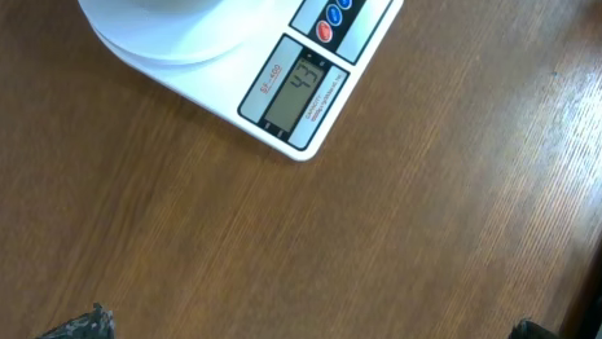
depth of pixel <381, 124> 315 millimeters.
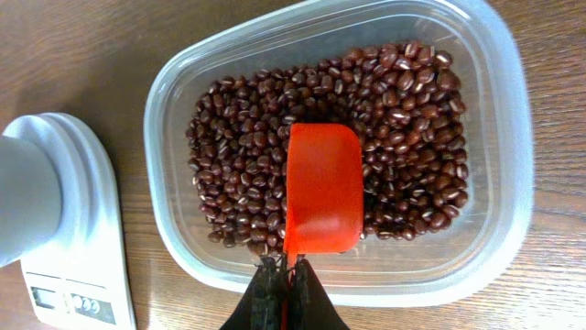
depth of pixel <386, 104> 132 millimeters.
